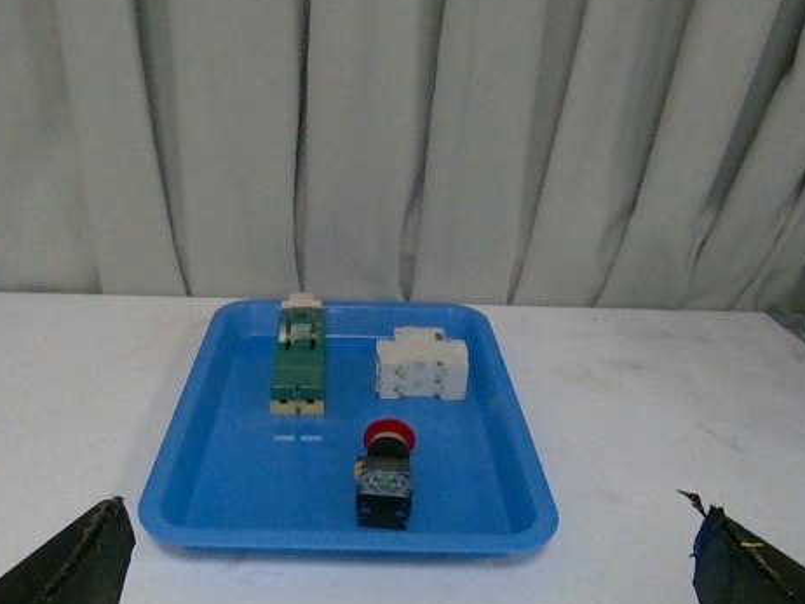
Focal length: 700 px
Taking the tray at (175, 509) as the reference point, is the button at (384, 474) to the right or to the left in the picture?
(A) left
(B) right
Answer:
(B) right
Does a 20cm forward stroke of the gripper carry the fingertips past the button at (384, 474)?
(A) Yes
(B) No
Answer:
(B) No
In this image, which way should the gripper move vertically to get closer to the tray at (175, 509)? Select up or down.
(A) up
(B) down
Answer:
(B) down
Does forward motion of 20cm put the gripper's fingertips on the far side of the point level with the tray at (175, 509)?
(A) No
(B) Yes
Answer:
(A) No
